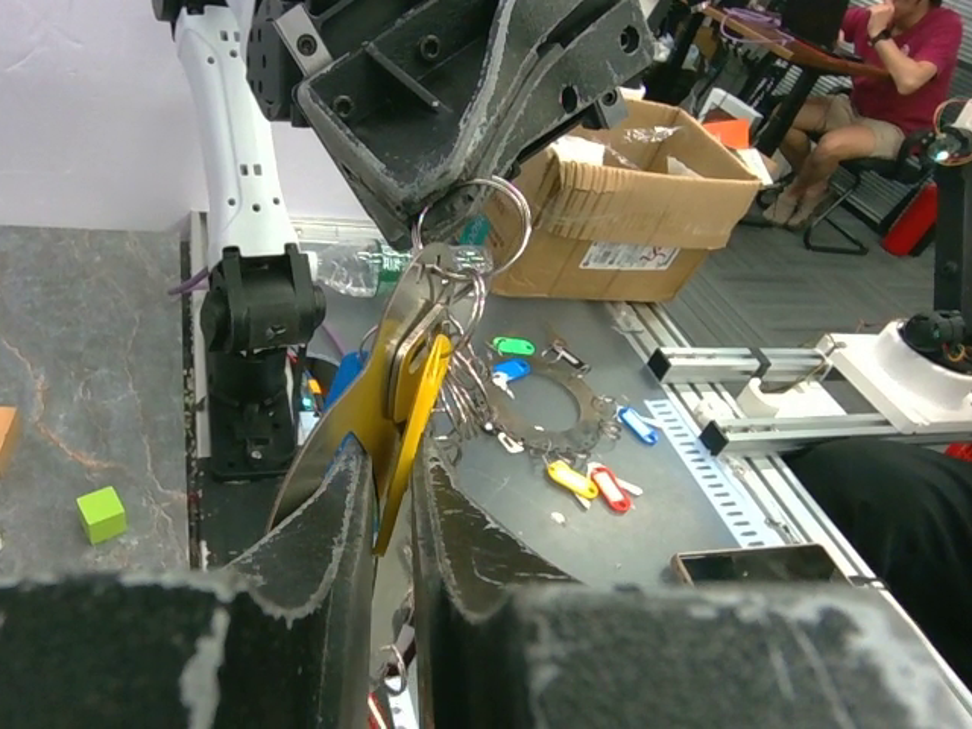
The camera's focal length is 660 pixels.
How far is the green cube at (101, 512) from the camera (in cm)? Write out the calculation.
True size ≈ 3.5 cm
Opposite edges: (94, 492), (111, 539)
Size in the image = √((111 - 94)² + (539 - 492)²) = 50 px
Depth = focal length × true size / size in the image = 660 × 3.5 / 50 = 46.2 cm
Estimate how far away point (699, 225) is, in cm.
75.5
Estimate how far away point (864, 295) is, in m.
3.029
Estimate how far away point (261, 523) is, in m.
0.497
